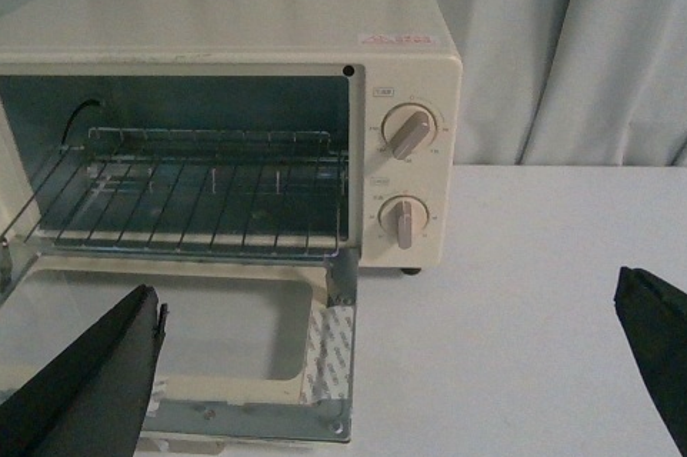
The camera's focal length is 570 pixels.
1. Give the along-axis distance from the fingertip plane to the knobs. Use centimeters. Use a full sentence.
In the gripper's forward direction, the gap from the tips to the knobs measures 25.7 centimetres.
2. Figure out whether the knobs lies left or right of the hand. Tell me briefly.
Measured against the claw, the knobs lie right.
